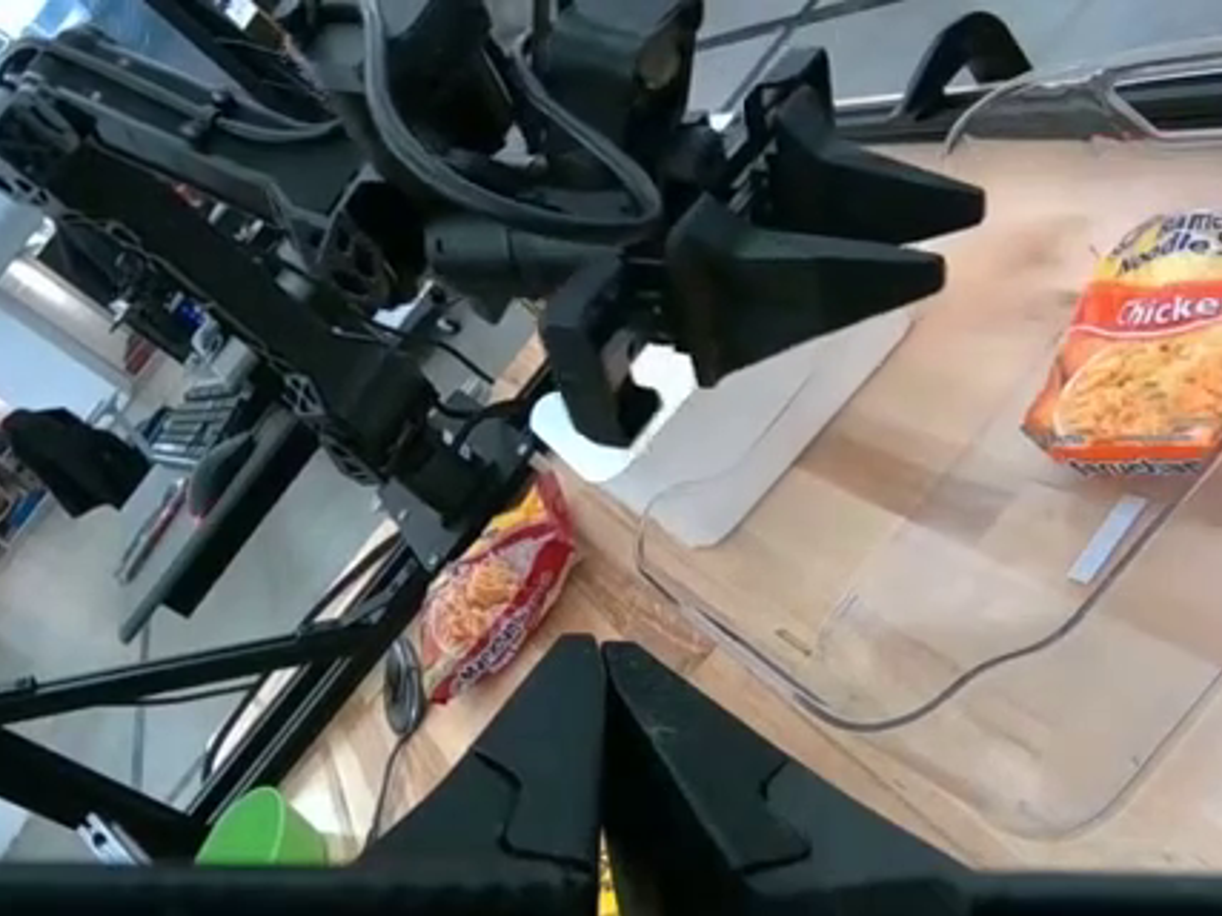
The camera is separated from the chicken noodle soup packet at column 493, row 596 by 58.0 cm.
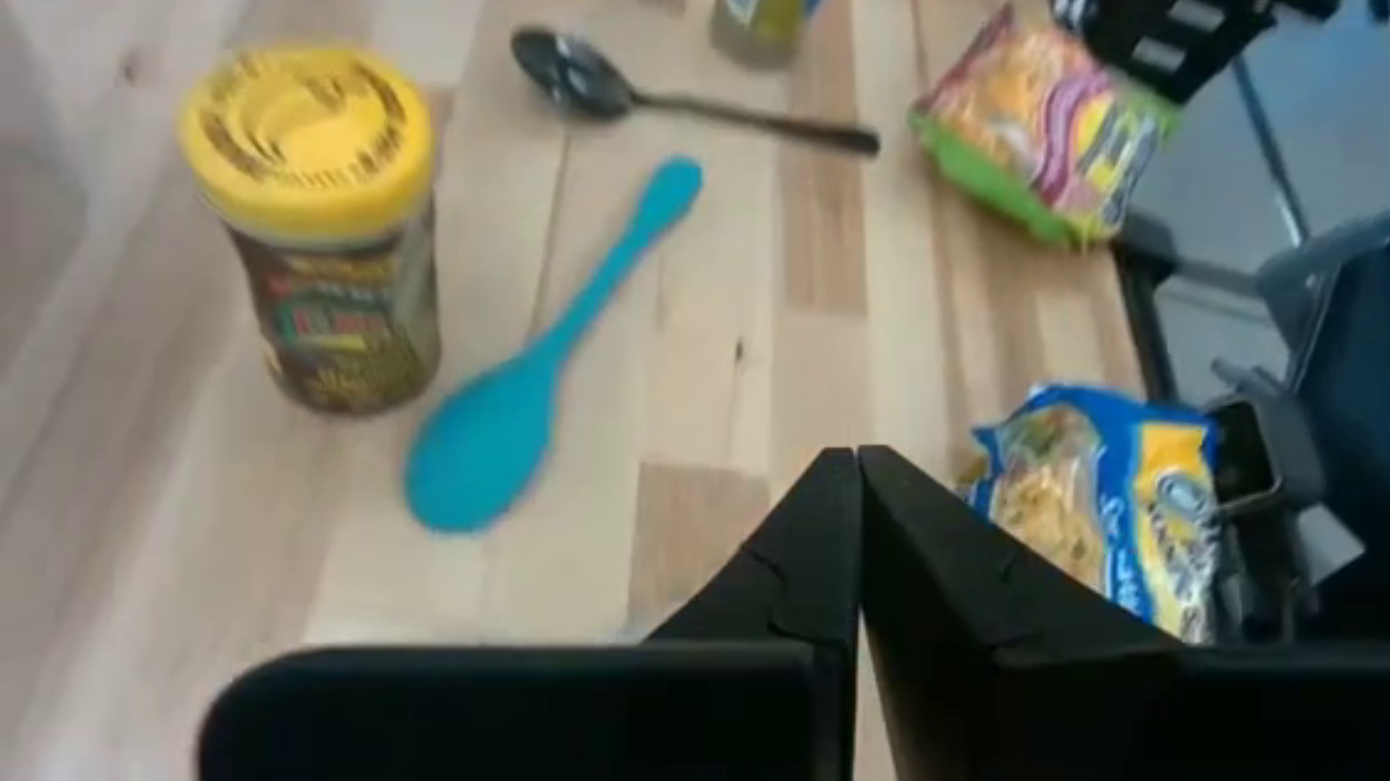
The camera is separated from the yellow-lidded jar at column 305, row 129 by 16.7 cm.
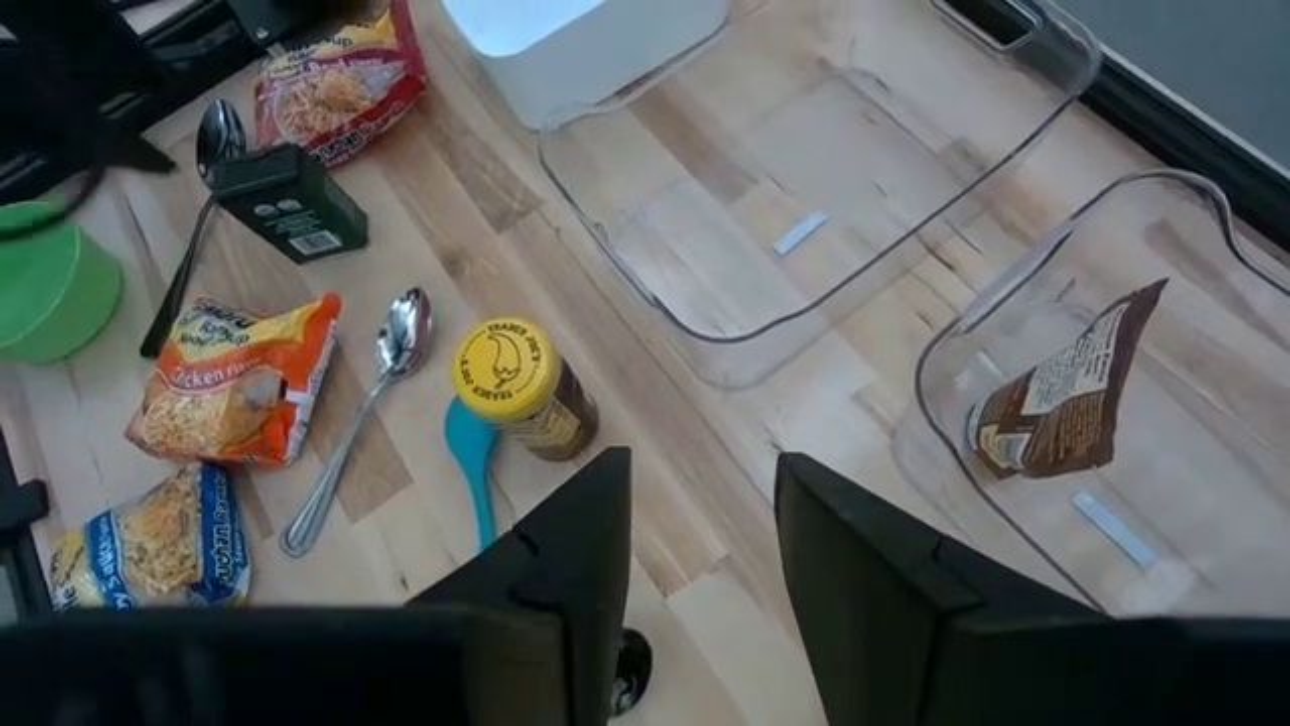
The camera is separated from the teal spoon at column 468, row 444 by 39.3 cm.
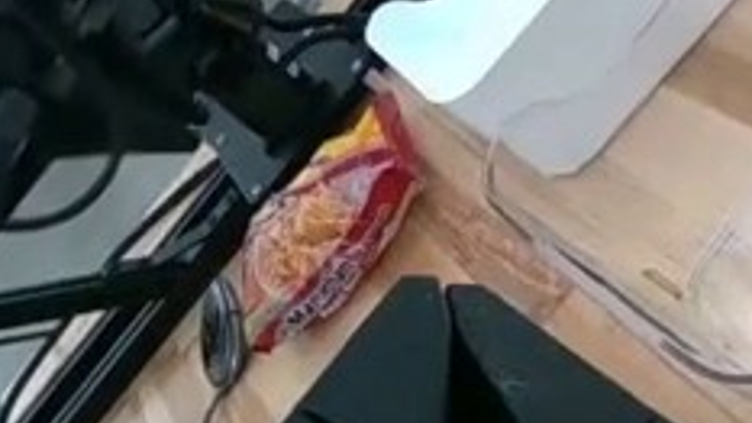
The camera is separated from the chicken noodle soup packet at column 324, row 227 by 58.1 cm.
